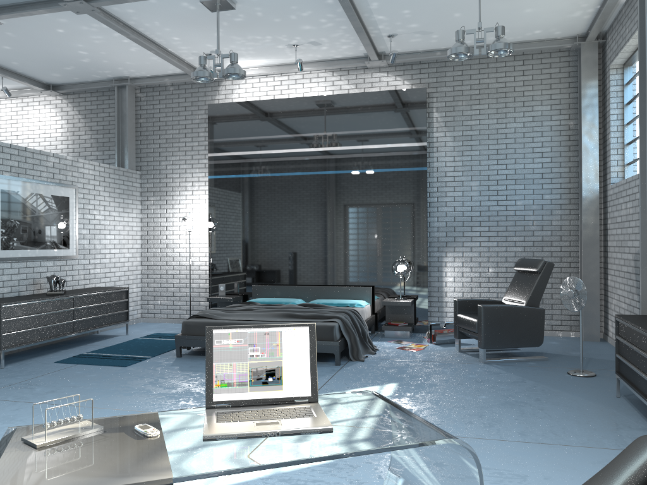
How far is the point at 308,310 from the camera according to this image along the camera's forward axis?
6.65 metres

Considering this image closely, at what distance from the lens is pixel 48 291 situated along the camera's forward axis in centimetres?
688

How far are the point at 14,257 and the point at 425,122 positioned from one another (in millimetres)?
5620

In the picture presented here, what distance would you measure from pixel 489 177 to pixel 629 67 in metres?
2.13

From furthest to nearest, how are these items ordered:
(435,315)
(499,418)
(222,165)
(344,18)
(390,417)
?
(222,165) → (435,315) → (344,18) → (499,418) → (390,417)

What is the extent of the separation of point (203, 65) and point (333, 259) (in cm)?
338

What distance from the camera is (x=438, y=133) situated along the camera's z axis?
26.4ft

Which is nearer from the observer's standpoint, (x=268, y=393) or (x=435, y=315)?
(x=268, y=393)

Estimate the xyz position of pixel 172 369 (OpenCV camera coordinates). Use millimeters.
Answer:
(-1556, 1308, 5786)

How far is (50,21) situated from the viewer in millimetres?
6800

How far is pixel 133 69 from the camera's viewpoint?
8.65 m

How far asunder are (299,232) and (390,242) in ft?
4.53

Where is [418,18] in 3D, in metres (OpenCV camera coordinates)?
(1.15, -2.71, 6.77)

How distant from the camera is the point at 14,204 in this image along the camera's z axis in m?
6.72

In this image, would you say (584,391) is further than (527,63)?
No

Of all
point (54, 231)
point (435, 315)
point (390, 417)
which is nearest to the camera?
point (390, 417)

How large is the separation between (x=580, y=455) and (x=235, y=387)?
250 cm

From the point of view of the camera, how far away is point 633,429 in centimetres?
384

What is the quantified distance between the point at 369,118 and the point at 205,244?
326 cm

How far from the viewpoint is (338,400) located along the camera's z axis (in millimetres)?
2031

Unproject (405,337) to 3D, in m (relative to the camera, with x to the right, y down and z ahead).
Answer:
(1.11, 1.28, 7.56)

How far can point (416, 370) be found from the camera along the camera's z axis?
5.66m

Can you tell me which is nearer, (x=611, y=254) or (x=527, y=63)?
(x=611, y=254)
